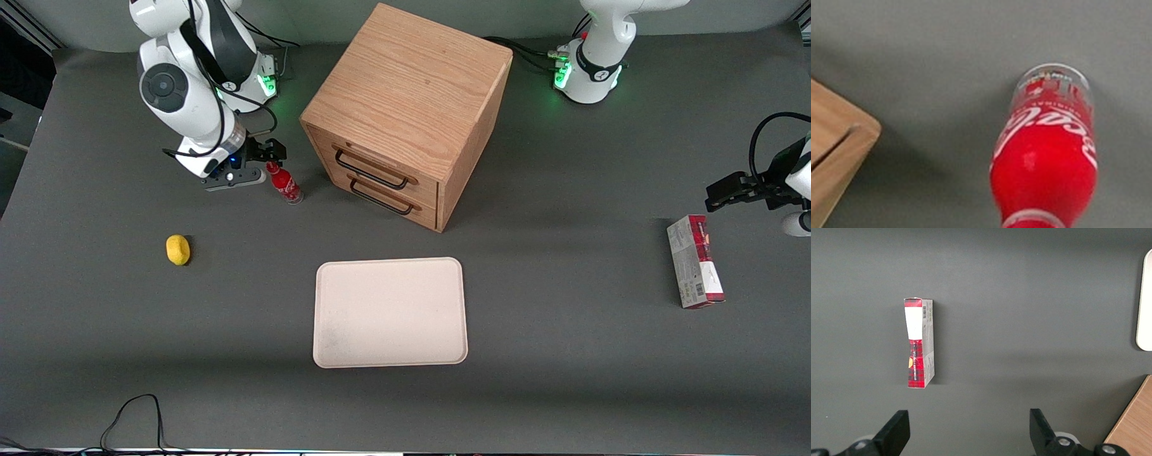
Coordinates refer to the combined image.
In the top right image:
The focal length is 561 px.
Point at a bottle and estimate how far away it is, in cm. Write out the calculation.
Location: (1045, 182)
Endpoints: (990, 184), (1096, 184)
Size in pixels = 1096 - 990 = 106 px
Physical size ~ 5.0 cm
Depth = focal length * physical size / size in pixels = 561 * 5.0 / 106 = 26.5 cm
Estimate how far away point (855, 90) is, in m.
0.377
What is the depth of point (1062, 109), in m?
0.293
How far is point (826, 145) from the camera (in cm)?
32.0
